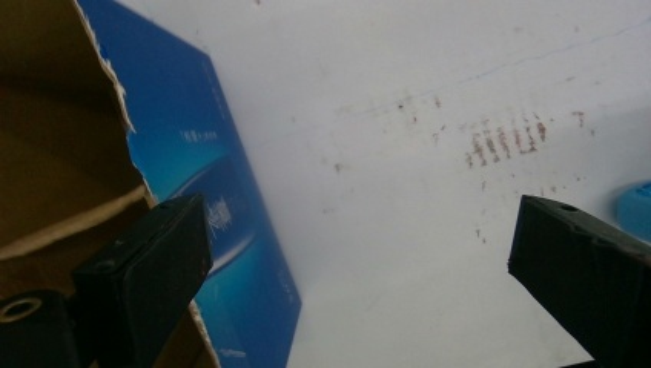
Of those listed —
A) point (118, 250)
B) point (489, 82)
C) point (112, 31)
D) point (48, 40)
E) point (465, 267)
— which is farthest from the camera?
point (465, 267)

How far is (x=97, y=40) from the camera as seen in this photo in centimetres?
13.7

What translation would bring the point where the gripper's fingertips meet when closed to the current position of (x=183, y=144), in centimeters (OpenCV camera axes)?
(-8.9, -3.0, 7.3)

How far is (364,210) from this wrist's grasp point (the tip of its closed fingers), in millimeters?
198

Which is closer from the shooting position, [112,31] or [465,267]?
[112,31]

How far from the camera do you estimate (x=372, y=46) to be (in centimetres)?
28.1

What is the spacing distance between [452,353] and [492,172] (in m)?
0.19

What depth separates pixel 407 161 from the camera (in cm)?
29.8

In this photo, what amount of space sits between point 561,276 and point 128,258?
94 millimetres

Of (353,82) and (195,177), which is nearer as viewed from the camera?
(195,177)

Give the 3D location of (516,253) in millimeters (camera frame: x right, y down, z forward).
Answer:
(55, 20, 95)

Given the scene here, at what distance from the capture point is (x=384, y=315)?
1.078ft

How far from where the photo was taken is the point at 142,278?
0.205 ft

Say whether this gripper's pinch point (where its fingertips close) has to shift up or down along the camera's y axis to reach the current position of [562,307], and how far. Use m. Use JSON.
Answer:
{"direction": "down", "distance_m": 0.022}

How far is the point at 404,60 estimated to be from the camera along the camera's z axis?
28.2 cm

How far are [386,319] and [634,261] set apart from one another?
11.63 inches

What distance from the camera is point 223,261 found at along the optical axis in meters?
0.19

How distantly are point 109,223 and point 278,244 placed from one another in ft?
0.45

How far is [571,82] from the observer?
0.919ft

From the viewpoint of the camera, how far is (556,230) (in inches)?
3.10

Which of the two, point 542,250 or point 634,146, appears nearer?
point 542,250

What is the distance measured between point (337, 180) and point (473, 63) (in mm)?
153

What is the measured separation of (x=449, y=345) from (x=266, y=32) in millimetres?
343

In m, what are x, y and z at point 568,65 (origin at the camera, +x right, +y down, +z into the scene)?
(0.204, -0.100, 0.278)

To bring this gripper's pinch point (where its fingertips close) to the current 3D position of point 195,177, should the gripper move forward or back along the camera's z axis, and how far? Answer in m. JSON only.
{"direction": "forward", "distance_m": 0.076}

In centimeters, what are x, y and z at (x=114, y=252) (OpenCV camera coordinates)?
(-4.1, 1.3, 6.4)

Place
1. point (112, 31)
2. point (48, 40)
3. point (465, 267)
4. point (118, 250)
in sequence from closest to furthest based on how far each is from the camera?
point (118, 250) → point (112, 31) → point (48, 40) → point (465, 267)
